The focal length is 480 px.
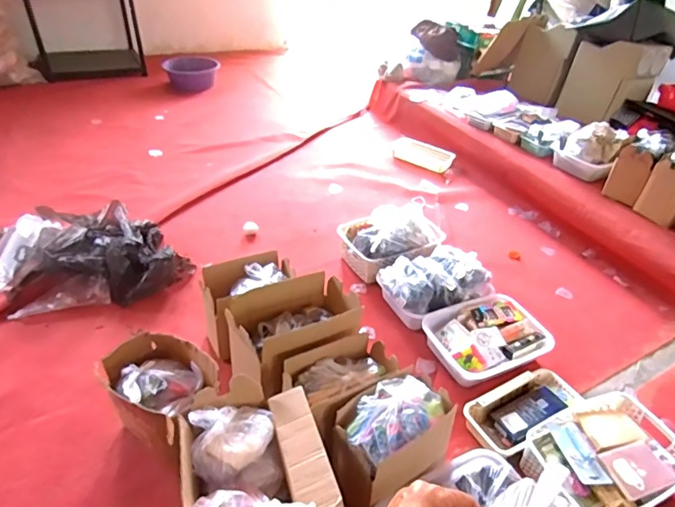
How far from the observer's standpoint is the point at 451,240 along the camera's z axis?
161.8 cm

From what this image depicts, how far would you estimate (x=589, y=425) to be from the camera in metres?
0.924

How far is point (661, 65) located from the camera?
2.083m

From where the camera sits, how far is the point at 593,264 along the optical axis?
1.548m

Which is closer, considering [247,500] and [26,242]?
[247,500]

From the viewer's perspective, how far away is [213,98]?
2707 millimetres

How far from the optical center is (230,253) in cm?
144.8

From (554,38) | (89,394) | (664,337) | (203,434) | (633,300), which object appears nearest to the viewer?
(203,434)

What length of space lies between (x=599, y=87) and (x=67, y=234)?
2.202 m

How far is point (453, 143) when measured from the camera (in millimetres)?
2111

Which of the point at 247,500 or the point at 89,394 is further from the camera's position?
the point at 89,394

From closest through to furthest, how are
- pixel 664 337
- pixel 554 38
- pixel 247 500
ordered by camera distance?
pixel 247 500 < pixel 664 337 < pixel 554 38

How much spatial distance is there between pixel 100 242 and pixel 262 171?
2.544ft

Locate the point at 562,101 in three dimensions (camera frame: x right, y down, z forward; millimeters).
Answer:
(1088, -734, 2266)

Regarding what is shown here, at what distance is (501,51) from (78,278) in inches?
90.33

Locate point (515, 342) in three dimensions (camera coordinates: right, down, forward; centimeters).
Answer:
(43.0, 21.5, 112.8)

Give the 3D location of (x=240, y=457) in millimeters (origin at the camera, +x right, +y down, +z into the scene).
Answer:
(-147, 312, 730)

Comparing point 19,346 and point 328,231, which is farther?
point 328,231

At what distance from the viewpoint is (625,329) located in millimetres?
1306

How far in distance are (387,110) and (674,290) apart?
1.653 metres

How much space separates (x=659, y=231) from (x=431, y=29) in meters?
1.679

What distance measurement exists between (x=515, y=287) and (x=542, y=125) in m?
0.826

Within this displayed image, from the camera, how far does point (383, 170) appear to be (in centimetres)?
205.4
